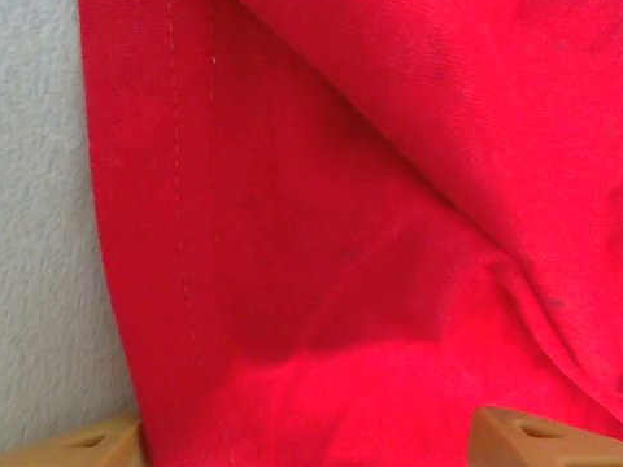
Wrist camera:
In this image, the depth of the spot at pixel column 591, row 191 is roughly 10.8 centimetres.
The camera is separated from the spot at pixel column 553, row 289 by 10.8 centimetres.
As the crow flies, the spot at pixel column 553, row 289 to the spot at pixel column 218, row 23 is 8.5 centimetres.
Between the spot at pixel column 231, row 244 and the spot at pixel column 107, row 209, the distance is 2.2 centimetres.
